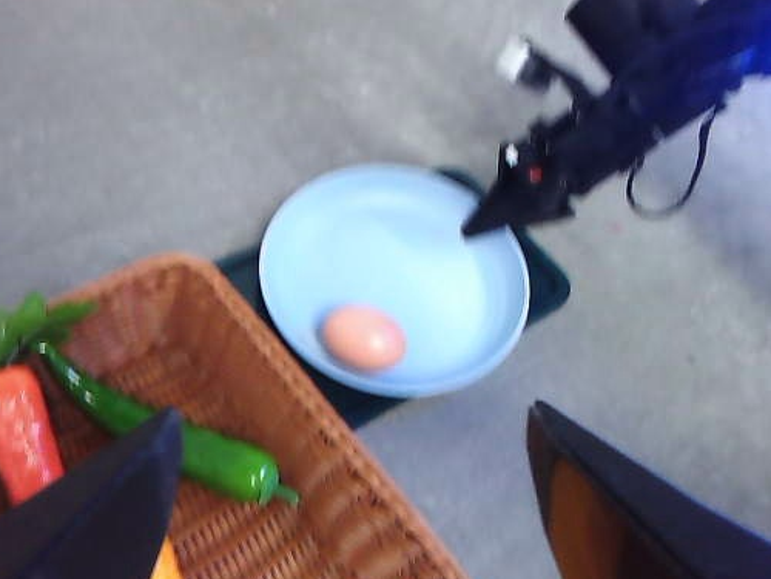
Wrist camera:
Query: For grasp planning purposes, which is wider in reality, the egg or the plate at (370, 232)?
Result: the plate
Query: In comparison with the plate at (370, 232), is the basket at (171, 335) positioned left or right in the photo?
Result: left
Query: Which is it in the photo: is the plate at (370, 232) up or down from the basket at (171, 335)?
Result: up
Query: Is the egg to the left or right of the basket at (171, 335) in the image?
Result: right
